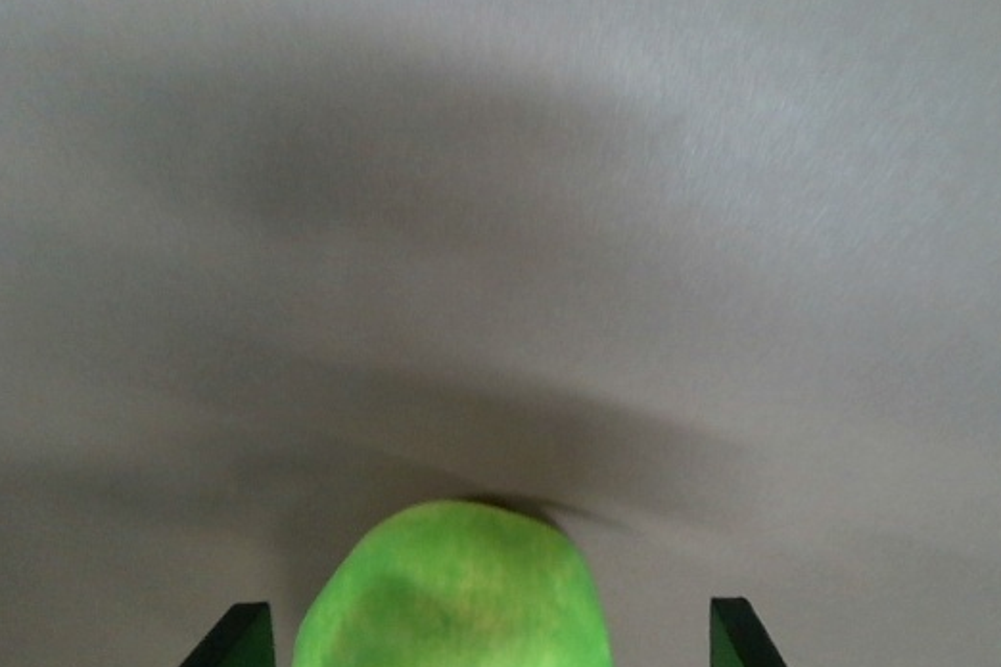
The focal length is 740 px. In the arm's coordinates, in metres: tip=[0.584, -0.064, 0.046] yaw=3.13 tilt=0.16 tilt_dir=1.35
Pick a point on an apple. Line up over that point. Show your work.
Apple: pixel (451, 658)
Where the gripper would land: (492, 614)
Error right in the picture ≈ -0.008 m
Error up in the picture ≈ -0.002 m
Picture right, in the arm's axes = (cos(yaw), sin(yaw)) = (cos(3.13), sin(3.13)) = (-1.000, 0.012)
Picture up, in the arm's axes = (-sin(yaw), cos(yaw)) = (-0.012, -1.000)
Move = error right * picture right + error up * picture up = -0.008 * (-1.000, 0.012) + (-0.002) * (-0.012, -1.000) = (0.008, 0.002) m
New position = tip + move = (0.584, -0.064) + (0.008, 0.002) = (0.592, -0.062) m
Length of the move = sqrt(0.008^2 + 0.002^2) = 0.008 m
Already lined up (within 0.02 m)? 0.008 < 0.02, so yes
